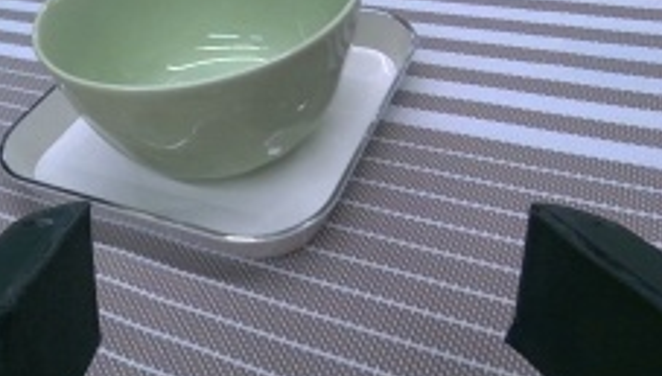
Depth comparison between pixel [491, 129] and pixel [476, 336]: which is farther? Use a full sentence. Measured from the camera, the farther of pixel [491, 129] and pixel [476, 336] is pixel [491, 129].
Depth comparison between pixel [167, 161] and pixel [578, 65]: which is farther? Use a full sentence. Measured from the camera, the farther of pixel [167, 161] and pixel [578, 65] is pixel [578, 65].
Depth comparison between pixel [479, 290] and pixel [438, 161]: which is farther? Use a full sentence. Measured from the camera, the farther of pixel [479, 290] and pixel [438, 161] is pixel [438, 161].
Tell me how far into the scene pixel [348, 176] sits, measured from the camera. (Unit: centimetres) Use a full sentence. Pixel [348, 176] appears at a camera distance of 23.0 cm.
